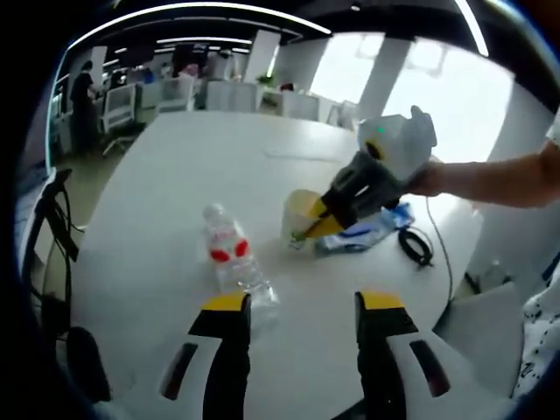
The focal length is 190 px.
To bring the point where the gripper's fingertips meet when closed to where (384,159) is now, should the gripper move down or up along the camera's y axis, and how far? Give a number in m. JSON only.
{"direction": "up", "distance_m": 0.107}

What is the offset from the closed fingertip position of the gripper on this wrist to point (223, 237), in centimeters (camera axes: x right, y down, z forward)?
(-8.2, -2.5, 7.7)

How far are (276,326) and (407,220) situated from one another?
0.439 metres

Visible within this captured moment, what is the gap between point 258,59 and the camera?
12.468 feet

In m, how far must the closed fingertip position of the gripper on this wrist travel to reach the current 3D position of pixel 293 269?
0.140

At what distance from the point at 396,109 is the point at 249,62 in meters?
4.209

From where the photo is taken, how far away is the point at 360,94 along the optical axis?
8.912 ft

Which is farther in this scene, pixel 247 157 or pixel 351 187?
pixel 247 157

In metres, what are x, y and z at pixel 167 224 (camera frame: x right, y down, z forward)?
(-0.210, 0.014, 0.247)

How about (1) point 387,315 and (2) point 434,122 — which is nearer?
(1) point 387,315

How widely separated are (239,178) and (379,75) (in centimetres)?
330.8

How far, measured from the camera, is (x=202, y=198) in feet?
1.036

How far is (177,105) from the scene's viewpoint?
1.607 m

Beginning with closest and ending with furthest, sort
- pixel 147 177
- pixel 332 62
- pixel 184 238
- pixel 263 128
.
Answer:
pixel 184 238, pixel 147 177, pixel 263 128, pixel 332 62

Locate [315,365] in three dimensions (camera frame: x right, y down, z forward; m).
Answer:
(0.021, 0.173, 0.163)

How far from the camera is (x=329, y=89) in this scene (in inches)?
130.61

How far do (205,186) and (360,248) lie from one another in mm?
330

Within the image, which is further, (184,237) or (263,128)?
(263,128)

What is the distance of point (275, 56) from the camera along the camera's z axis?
4086 millimetres

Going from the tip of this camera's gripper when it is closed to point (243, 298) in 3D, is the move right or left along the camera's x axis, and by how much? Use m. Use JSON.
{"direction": "left", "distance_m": 0.030}

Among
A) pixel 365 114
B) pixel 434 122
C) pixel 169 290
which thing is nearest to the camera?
pixel 169 290

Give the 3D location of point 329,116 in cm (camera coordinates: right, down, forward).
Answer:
(59.8, -185.0, 309.6)

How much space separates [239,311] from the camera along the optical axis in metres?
0.085

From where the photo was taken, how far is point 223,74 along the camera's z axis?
1.845m

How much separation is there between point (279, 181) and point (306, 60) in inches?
200.17

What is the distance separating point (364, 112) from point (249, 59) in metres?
3.723

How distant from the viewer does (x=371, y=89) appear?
247.4 cm
